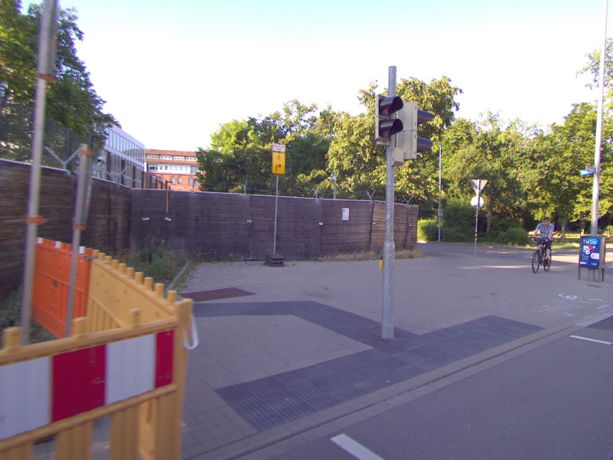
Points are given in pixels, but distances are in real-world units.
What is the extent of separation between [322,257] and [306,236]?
934mm

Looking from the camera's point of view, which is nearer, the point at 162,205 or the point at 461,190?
the point at 162,205

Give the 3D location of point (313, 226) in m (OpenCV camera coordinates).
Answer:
(0.24, -0.12, 13.79)

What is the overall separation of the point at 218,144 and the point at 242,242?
59.7 m

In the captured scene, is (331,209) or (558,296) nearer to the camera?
(558,296)

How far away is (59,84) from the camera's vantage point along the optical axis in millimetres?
2695

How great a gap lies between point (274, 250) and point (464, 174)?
1052 inches

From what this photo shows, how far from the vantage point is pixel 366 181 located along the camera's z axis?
695 inches

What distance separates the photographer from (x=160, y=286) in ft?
25.3

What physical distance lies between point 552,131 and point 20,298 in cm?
4505

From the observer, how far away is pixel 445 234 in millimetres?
34514

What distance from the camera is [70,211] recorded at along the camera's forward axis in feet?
23.4

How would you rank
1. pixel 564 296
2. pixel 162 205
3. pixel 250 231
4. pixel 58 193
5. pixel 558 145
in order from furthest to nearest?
pixel 558 145
pixel 250 231
pixel 162 205
pixel 564 296
pixel 58 193

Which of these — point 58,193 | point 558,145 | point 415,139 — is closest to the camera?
point 415,139

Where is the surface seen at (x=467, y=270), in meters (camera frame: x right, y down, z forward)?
(4.96, 1.20, 11.90)

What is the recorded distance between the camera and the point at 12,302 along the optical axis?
5.43 meters

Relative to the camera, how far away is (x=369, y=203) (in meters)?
15.0

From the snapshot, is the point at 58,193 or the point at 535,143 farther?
the point at 535,143

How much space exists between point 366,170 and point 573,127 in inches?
972

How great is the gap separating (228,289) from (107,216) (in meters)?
3.33

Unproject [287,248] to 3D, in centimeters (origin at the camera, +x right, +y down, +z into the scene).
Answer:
(-62, 59, 1350)

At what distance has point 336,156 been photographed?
1786cm

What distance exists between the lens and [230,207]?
12.8 meters
